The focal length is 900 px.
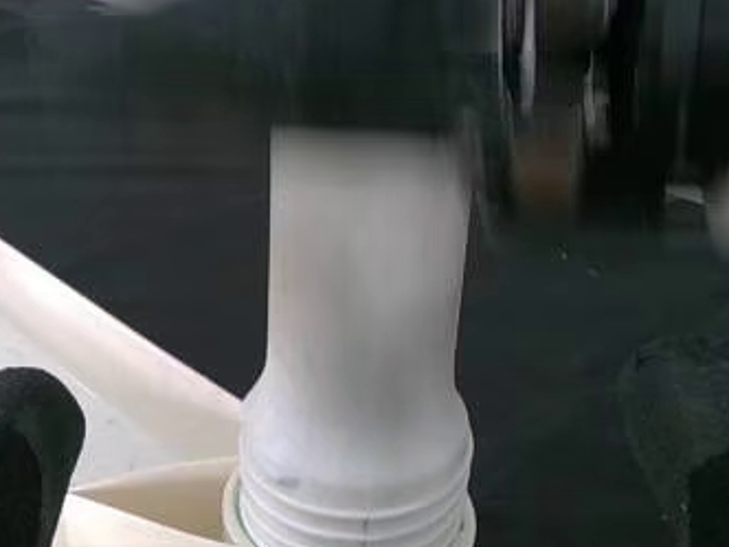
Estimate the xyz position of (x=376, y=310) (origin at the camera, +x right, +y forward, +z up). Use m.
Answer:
(0.002, 0.154, -0.007)

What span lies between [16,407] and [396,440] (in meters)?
0.093

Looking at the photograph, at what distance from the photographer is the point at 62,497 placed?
0.091 m

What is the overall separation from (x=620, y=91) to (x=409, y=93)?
1.00 inches

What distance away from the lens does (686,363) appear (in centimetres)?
9.1

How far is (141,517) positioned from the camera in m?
0.194

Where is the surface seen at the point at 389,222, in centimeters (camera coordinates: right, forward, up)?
(0.4, 14.5, 0.8)

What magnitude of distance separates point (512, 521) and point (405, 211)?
126 millimetres

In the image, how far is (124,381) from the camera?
9.59 inches

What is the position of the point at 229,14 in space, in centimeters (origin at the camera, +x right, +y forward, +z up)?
(-1.8, 11.5, 3.4)

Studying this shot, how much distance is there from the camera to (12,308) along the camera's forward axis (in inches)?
10.80

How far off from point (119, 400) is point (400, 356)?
0.387 ft

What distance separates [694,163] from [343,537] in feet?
0.310

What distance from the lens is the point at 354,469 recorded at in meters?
0.165

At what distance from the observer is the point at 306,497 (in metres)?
0.167

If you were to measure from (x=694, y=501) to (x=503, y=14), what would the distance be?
6.0 centimetres

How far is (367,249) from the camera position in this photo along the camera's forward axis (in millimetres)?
147

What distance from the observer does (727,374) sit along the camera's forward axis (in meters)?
0.086
